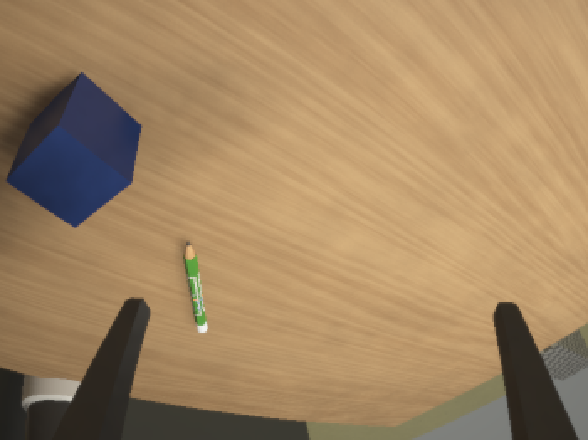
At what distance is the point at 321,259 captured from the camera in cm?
30.6

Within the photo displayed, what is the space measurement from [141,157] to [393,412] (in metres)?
0.549

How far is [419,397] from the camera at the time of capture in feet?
1.910

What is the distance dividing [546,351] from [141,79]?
1.628m

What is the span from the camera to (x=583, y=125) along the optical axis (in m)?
0.243

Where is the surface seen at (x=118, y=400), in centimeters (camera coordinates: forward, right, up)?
(10.7, -4.7, -4.6)

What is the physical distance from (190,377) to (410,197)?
276 millimetres

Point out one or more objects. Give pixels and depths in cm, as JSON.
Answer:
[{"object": "pencil", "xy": [195, 288], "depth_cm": 29.5}, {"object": "block", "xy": [76, 153], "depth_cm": 16.4}]

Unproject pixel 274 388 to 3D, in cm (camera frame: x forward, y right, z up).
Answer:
(46.6, -2.3, -17.9)

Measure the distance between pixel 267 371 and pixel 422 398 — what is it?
28.1 cm

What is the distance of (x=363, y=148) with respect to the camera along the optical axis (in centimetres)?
23.8

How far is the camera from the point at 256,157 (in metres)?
0.233

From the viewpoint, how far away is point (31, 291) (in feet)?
0.928

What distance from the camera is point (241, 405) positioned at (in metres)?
0.490

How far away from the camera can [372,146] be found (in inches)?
9.38
